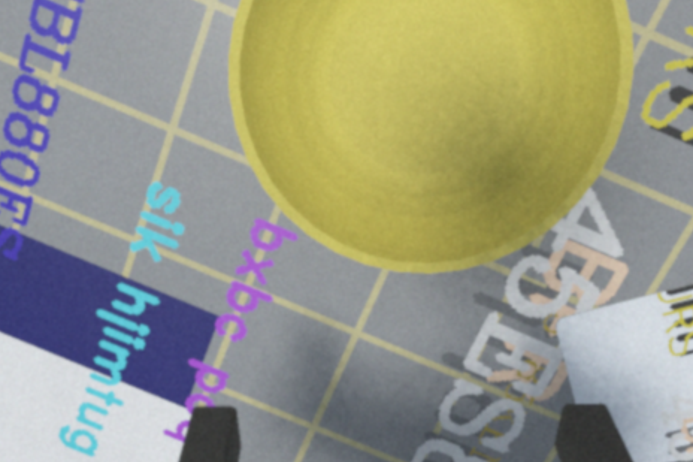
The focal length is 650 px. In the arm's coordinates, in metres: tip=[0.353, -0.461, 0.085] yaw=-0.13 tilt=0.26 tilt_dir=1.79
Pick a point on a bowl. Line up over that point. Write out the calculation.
Bowl: pixel (430, 74)
Spot straight below the gripper: (401, 282)
Error right in the image ~ 0.007 m
Error up in the image ~ 0.064 m
Image right, in the arm's axes = (cos(yaw), sin(yaw)) = (cos(-0.13), sin(-0.13)) = (0.992, -0.130)
Image up, in the arm's axes = (-sin(yaw), cos(yaw)) = (0.130, 0.992)
Move = error right * image right + error up * image up = 0.007 * (0.992, -0.130) + 0.064 * (0.130, 0.992) = (0.015, 0.063) m
Target = tip + move = (0.353, -0.461) + (0.015, 0.063) = (0.368, -0.398) m
Length of the move = sqrt(0.015**2 + 0.063**2) = 0.065 m
Lined up to begin with (within 0.02 m)? 0.065 >= 0.02, so no
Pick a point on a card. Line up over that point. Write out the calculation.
Card: pixel (675, 392)
Spot straight below the gripper: (401, 282)
Error right in the image ~ 0.089 m
Error up in the image ~ -0.035 m
Image right, in the arm's axes = (cos(yaw), sin(yaw)) = (cos(-0.13), sin(-0.13)) = (0.992, -0.130)
Image up, in the arm's axes = (-sin(yaw), cos(yaw)) = (0.130, 0.992)
Move = error right * image right + error up * image up = 0.089 * (0.992, -0.130) + (-0.035) * (0.130, 0.992) = (0.084, -0.046) m
Target = tip + move = (0.353, -0.461) + (0.084, -0.046) = (0.437, -0.507) m
Length of the move = sqrt(0.084**2 + (-0.046)**2) = 0.096 m
Lined up to begin with (within 0.02 m)? 0.096 >= 0.02, so no
